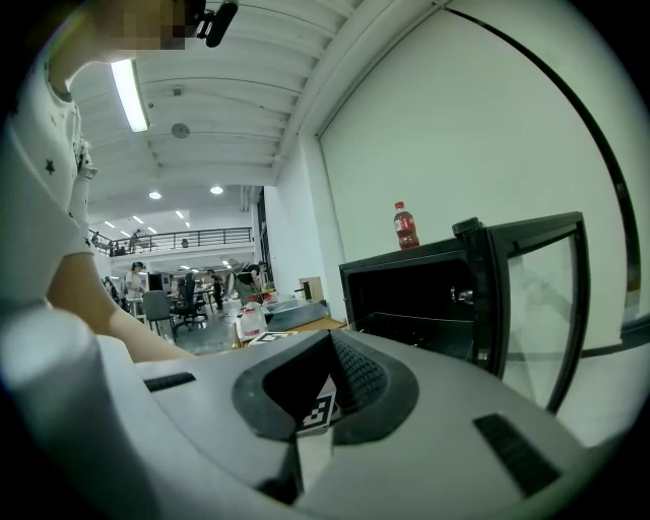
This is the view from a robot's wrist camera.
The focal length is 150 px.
Input: Tell me the distance between the camera and the point at (318, 193). (Unit: meters)
Output: 1.36 m
Input: What's the straight distance from the point at (458, 217) over to the point at (294, 302) (meters)?
Output: 1.42 m
Input: Would you say the point at (268, 142) or the point at (458, 217) is farther from the camera?
Output: The point at (268, 142)
Input: The point at (306, 316) nearer to the lens than the point at (329, 232)?
Output: Yes
Input: Need depth of the point at (355, 253) from the camera. (Unit: meters)
Output: 1.21 m
Input: What's the distance from my viewpoint to the point at (294, 302) (meters)?
Output: 1.44 m
